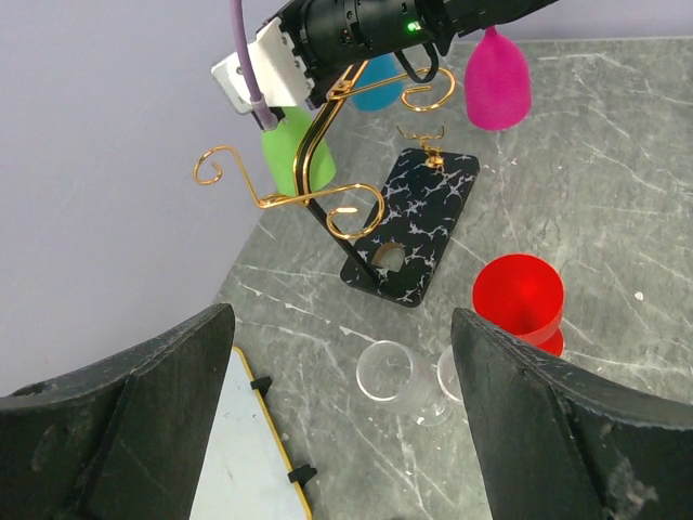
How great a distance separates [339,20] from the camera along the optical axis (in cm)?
32.2

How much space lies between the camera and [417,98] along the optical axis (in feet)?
2.638

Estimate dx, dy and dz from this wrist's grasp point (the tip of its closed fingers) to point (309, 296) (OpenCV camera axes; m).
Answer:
(-0.061, 0.037, 0.556)

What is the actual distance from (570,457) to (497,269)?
1.247 feet

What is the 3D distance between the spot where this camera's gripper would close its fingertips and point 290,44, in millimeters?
273

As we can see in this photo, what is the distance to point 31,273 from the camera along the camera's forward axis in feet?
1.776

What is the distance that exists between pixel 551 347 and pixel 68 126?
25.94 inches

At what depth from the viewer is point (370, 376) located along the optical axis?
0.428 meters

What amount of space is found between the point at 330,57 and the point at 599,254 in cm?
42.4

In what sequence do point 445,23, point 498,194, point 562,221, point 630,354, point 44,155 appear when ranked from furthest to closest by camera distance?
point 498,194 → point 562,221 → point 44,155 → point 630,354 → point 445,23

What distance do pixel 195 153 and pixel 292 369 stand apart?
38.2cm

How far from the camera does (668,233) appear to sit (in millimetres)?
522

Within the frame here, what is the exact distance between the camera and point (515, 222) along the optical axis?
612 millimetres

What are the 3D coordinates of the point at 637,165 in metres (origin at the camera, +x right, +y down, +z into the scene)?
(0.400, -0.134, 0.575)

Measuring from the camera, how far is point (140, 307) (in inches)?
26.65

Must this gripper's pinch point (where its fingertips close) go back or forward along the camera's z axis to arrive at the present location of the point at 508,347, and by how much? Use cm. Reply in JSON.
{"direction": "back", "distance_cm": 4.4}

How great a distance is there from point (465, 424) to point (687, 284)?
12.11 inches

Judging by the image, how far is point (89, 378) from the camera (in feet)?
0.268

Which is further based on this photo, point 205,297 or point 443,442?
point 205,297

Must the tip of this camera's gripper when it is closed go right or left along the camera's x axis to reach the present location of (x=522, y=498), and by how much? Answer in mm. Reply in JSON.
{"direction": "right", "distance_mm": 38}

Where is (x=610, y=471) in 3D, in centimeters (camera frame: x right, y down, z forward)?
(4.0, 3.1, 6.3)

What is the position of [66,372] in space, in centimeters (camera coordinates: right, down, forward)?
(-40.5, 15.9, 60.9)

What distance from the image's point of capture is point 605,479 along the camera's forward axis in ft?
0.211

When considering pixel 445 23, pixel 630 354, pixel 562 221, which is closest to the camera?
pixel 445 23

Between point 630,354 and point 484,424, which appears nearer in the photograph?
point 484,424

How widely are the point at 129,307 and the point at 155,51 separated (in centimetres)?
38.2
